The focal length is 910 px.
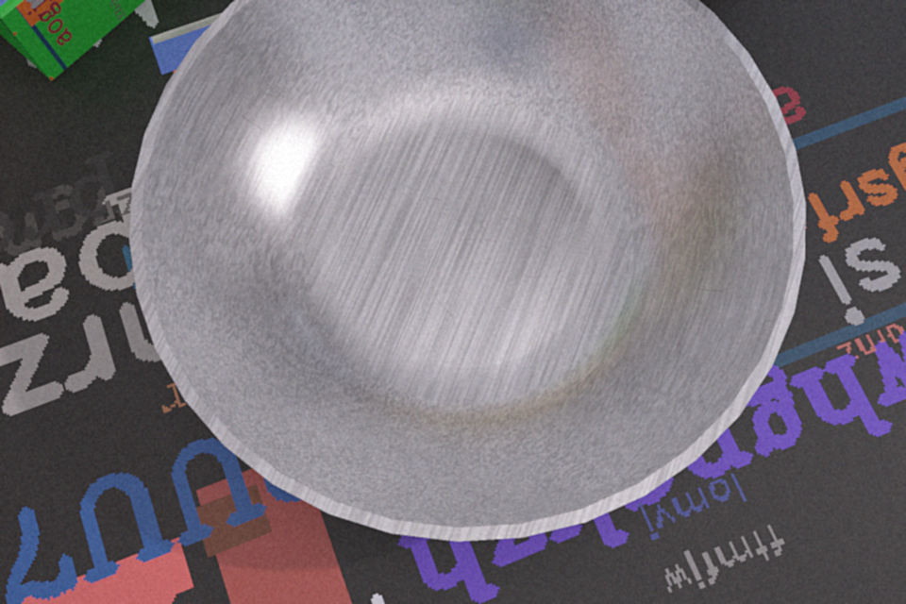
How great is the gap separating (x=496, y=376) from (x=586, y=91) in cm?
9.0

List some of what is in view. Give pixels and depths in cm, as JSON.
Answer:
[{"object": "bowl", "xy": [467, 251], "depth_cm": 26.7}]

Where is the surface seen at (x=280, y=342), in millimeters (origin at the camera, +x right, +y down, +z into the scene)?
(-47, 11, 249)

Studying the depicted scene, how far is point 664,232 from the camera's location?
261mm

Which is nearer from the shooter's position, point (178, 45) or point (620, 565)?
point (620, 565)

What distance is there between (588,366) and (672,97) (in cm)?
8.1

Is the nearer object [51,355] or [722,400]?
[722,400]

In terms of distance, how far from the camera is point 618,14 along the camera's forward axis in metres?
0.261

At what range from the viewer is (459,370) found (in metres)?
0.256

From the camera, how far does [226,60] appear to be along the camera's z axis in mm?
252

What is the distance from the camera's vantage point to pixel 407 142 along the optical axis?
0.910 feet

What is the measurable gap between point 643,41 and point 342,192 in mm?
98

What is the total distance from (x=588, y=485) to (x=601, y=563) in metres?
0.038

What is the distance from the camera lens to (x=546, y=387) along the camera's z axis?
25.3 centimetres

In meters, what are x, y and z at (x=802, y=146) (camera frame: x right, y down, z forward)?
(0.108, -0.048, 0.280)

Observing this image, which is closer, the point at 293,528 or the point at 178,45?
the point at 293,528

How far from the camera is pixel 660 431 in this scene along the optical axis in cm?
22.5

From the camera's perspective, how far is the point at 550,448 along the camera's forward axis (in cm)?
23.6
